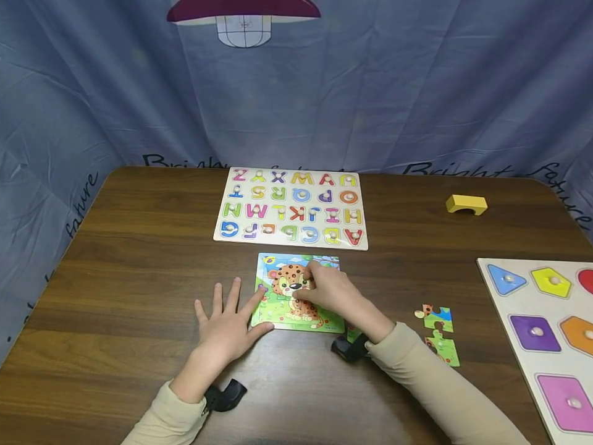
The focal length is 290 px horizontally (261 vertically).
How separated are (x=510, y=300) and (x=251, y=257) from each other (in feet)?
1.45

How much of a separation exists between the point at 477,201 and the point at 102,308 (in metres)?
0.74

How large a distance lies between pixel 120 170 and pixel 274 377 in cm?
59.9

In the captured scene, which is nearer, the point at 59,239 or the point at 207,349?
the point at 207,349

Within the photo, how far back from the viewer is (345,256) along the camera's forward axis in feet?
1.84

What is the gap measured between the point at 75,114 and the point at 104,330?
450 mm

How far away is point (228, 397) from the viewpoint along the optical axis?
0.38m

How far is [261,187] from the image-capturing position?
0.64 m

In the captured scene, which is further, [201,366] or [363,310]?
[363,310]

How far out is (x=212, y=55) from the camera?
42.9 centimetres

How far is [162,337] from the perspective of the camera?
0.44 metres

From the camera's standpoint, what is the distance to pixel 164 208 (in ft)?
1.95

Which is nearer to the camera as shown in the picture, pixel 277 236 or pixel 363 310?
pixel 363 310

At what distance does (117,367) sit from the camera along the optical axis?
0.41 meters

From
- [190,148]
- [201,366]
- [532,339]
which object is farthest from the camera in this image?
[190,148]

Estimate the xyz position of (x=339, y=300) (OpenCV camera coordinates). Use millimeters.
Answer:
(58, 120, 415)

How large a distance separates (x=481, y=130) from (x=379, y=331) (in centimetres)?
49.2

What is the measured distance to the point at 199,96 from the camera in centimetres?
48.7

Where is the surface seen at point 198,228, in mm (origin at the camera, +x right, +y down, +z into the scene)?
(-200, 13, 572)

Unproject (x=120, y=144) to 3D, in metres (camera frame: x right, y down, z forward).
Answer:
(-0.389, -0.191, 0.602)

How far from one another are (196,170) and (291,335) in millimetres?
456

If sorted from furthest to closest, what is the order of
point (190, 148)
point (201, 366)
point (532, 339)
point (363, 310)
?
point (190, 148), point (532, 339), point (363, 310), point (201, 366)

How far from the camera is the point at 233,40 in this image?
0.42 metres
